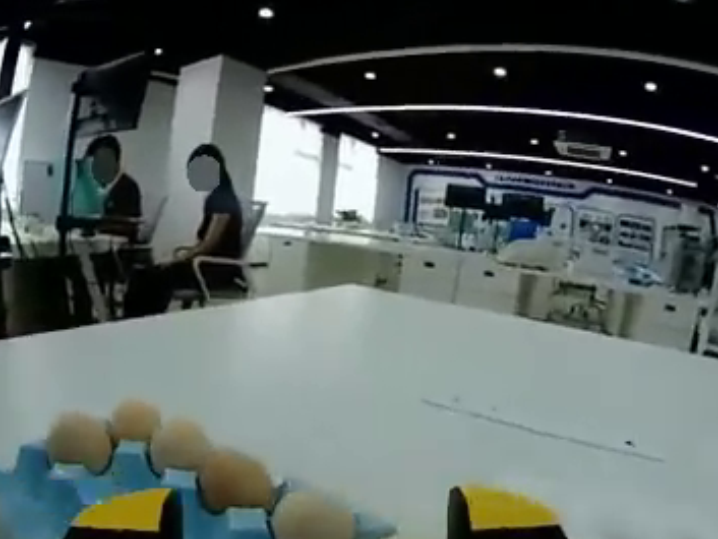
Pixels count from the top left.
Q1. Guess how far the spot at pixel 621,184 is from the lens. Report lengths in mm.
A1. 5660 millimeters

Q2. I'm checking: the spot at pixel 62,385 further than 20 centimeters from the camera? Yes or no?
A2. Yes

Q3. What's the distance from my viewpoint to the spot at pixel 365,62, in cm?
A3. 482.4 centimeters

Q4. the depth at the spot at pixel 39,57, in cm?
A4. 335.5 centimeters

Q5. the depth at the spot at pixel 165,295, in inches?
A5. 85.1 inches

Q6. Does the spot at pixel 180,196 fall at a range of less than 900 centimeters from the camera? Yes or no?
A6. Yes

